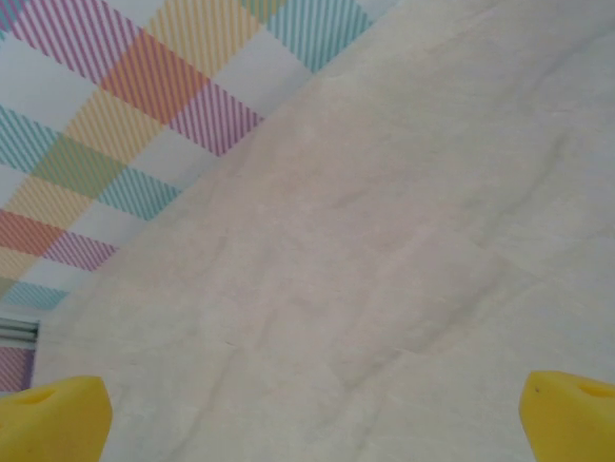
In the comparison between the surface at (x=455, y=457) and the surface at (x=133, y=146), the closer to the camera is the surface at (x=455, y=457).
Of the surface at (x=540, y=432) and the surface at (x=96, y=285), the camera is closer to the surface at (x=540, y=432).
The surface at (x=346, y=445) is more remote from the camera than the surface at (x=508, y=325) by 0.04 m.
In camera coordinates, the surface at (x=395, y=44) has a depth of 0.42 m.
The surface at (x=508, y=325) lies at a distance from the surface at (x=455, y=457) of about 0.09 m.
